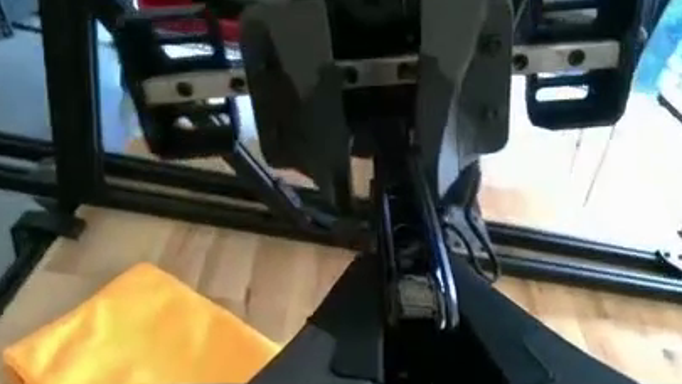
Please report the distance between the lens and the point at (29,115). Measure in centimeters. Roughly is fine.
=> About 214 cm
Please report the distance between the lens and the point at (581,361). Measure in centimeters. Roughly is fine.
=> About 7 cm
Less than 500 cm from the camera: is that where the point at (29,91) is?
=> Yes
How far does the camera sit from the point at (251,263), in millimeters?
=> About 554 mm
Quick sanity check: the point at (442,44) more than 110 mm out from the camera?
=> Yes
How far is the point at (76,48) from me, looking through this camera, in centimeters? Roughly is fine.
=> About 48 cm
